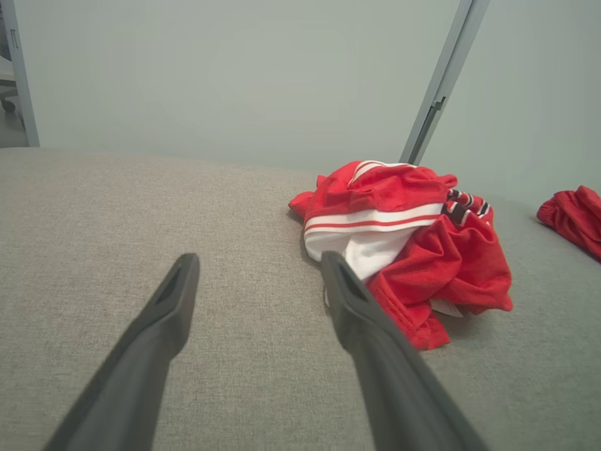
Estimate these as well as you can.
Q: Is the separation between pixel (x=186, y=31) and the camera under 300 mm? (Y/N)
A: N
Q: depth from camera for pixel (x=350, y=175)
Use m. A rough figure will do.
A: 0.30 m
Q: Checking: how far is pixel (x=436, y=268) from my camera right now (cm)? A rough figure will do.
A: 25 cm
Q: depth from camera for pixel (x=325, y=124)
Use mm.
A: 809 mm
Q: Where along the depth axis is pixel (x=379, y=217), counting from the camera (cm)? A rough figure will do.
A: 24 cm
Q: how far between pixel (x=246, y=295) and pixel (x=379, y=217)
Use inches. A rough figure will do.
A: 5 in
